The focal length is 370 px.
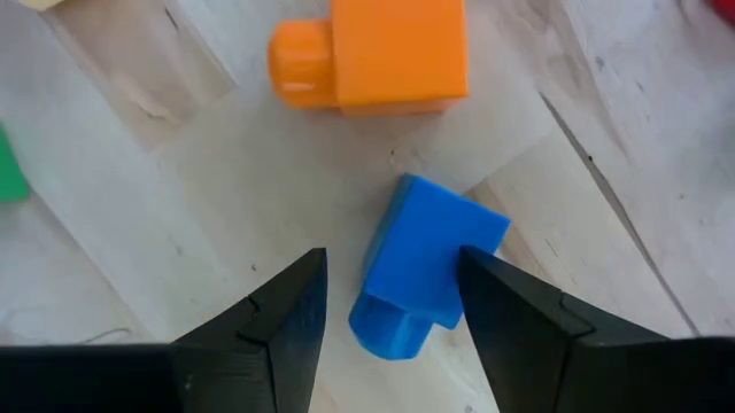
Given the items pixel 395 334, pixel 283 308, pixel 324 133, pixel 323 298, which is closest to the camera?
pixel 283 308

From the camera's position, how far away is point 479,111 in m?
0.135

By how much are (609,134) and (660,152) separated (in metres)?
0.020

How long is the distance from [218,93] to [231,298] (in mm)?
78

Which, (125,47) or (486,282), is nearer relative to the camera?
(486,282)

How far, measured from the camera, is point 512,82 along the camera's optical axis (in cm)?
13.4

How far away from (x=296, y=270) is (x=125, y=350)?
5.4cm

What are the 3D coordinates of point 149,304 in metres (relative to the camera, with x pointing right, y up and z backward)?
(-0.085, -0.040, -0.147)

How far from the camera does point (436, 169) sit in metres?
0.138

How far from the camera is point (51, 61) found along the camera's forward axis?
136 mm

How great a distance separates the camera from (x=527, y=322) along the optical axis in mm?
70

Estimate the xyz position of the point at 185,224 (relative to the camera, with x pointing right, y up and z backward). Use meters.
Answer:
(-0.069, -0.008, -0.142)

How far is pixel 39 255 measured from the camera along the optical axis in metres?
0.145

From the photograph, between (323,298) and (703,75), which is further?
(703,75)

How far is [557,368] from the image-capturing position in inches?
2.43

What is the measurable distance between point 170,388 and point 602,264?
152 mm

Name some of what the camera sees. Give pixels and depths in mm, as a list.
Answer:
- orange brick (385, 52): 104 mm
- blue brick (425, 270): 110 mm

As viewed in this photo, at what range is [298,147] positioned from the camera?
0.138m
